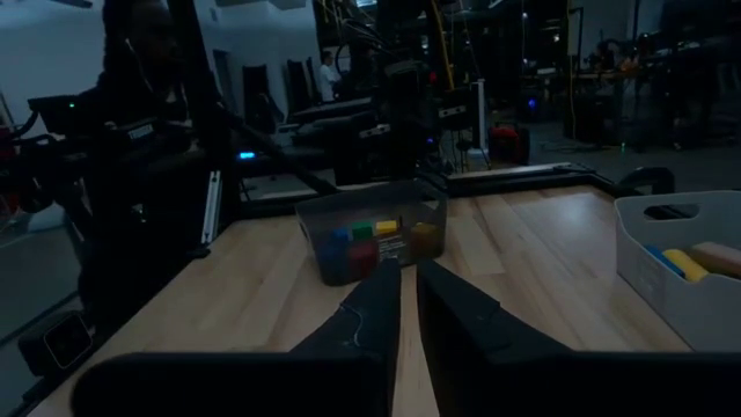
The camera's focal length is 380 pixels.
What distance is the yellow block located at x=686, y=265 from the robot's fingertips? Reply in plain English. -> Measured at the fingertips, my distance to the yellow block located at x=686, y=265 is 39.4 cm.
